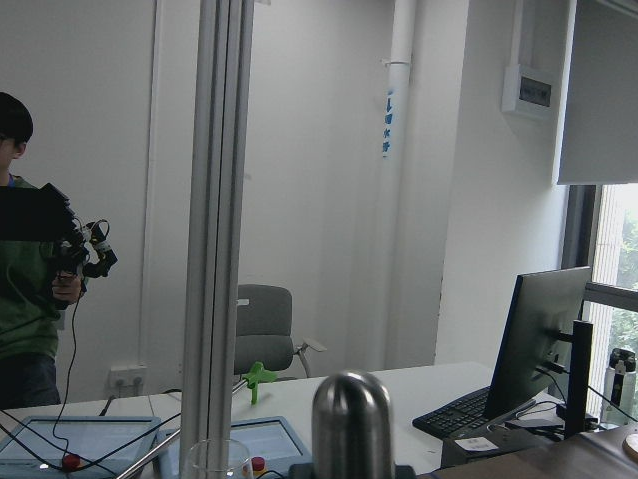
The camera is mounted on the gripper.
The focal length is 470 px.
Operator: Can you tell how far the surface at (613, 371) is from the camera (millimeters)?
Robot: 1238
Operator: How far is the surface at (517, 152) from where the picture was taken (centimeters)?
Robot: 270.8
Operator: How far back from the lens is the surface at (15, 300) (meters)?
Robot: 1.292
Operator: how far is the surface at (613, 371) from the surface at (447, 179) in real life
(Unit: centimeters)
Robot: 144.0
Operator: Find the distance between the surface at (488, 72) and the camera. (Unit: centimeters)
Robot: 253.8
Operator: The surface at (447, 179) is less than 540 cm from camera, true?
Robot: Yes
